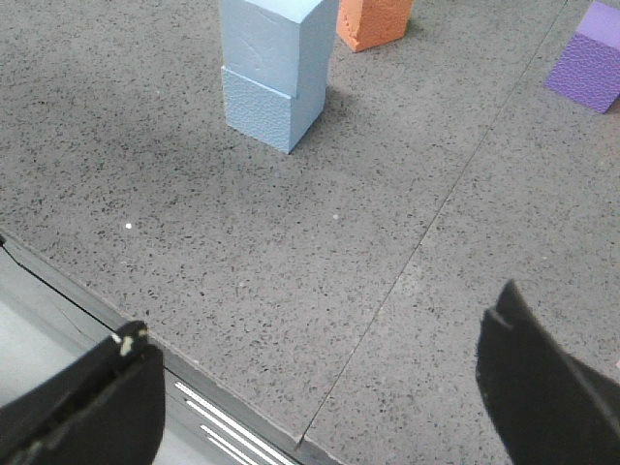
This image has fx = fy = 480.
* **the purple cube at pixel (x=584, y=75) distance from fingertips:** 424 millimetres.
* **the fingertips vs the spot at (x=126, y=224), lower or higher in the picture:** Lower.
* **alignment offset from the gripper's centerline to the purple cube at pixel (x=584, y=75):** Right: 239 millimetres / up: 43 millimetres.
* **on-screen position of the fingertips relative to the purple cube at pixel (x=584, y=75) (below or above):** Below.
